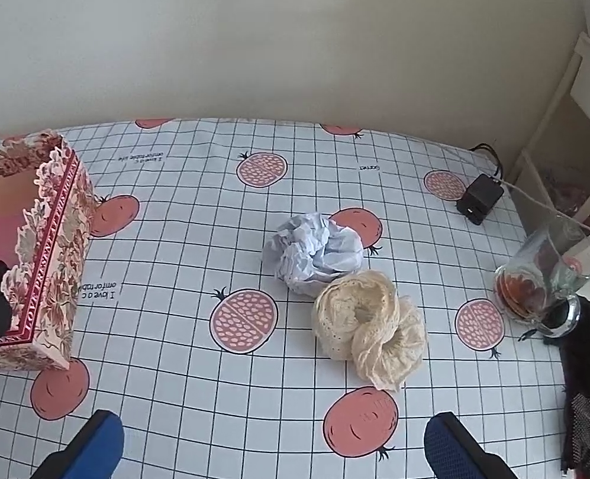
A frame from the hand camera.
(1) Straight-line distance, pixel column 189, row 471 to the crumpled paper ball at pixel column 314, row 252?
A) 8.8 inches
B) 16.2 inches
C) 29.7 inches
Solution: A
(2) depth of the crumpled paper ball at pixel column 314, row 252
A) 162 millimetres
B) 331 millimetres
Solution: B
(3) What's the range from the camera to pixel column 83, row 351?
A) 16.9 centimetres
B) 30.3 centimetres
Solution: B
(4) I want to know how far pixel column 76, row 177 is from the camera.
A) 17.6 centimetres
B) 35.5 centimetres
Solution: B
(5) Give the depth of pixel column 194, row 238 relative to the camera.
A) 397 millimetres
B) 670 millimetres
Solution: A
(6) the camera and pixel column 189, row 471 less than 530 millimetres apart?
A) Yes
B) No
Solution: A
